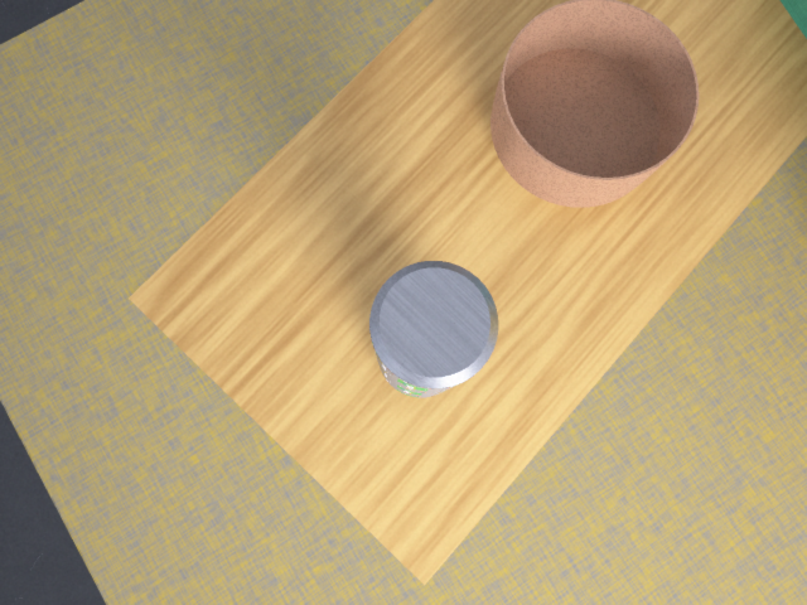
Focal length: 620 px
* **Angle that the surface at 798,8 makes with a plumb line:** 0°
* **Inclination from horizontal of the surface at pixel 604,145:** 0°
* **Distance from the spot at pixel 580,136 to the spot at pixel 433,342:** 0.227 m
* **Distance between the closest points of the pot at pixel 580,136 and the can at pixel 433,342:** 0.099 m
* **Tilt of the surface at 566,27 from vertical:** 1°
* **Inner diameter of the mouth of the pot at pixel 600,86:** 0.113 m
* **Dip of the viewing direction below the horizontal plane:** 80°
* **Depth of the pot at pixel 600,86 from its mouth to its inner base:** 0.048 m
